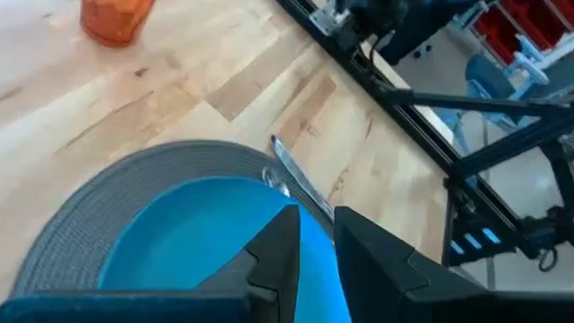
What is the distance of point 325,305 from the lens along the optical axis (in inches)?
15.17

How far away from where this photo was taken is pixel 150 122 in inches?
14.76

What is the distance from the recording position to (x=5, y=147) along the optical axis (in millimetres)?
283

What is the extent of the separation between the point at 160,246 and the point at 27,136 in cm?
15.4

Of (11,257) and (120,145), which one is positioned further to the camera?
(120,145)

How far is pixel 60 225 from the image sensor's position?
28.0cm

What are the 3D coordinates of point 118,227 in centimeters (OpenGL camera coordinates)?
(-15.4, -6.1, -30.4)

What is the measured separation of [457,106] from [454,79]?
11.163 ft

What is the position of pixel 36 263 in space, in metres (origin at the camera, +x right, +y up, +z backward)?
(-0.196, -0.080, -0.258)

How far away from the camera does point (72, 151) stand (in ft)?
1.028

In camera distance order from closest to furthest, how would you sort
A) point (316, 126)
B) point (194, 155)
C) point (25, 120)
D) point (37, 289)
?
point (37, 289) → point (25, 120) → point (194, 155) → point (316, 126)

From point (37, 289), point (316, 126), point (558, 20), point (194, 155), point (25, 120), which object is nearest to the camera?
point (37, 289)

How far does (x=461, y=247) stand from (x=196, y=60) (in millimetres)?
747

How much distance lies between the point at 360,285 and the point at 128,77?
0.388 meters

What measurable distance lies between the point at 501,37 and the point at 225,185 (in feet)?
15.718

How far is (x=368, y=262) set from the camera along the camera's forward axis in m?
0.073

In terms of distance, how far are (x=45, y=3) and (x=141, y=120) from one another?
169 mm

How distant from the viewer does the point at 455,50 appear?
160.01 inches

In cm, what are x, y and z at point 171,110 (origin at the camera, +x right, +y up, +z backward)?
(-13.8, 6.1, -39.9)

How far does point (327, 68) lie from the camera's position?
2.137ft

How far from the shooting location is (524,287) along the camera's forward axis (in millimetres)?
2477

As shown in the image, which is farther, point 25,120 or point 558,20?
point 558,20

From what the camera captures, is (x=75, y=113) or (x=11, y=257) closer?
(x=11, y=257)
